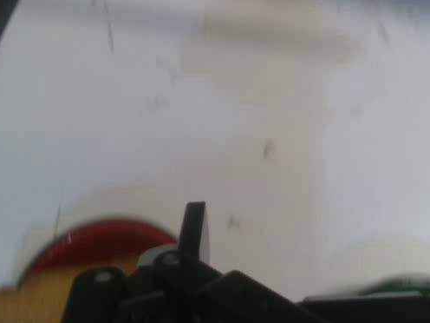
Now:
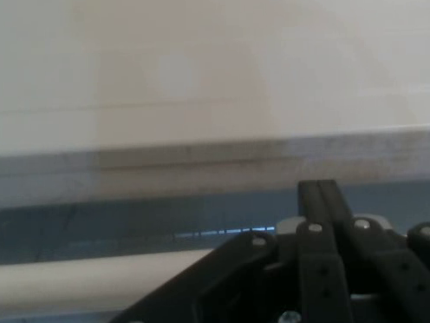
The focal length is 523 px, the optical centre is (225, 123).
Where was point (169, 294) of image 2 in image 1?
on the gripper
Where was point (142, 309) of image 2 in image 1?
on the gripper
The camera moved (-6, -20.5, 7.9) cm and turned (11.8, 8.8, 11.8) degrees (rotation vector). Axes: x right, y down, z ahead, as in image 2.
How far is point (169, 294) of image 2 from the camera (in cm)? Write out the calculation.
Match in image 1: it moves with the camera, so can't triangulate
Depth: about 11.1 cm
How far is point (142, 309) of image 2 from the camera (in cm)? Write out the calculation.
Match in image 1: it moves with the camera, so can't triangulate
Depth: about 10.5 cm
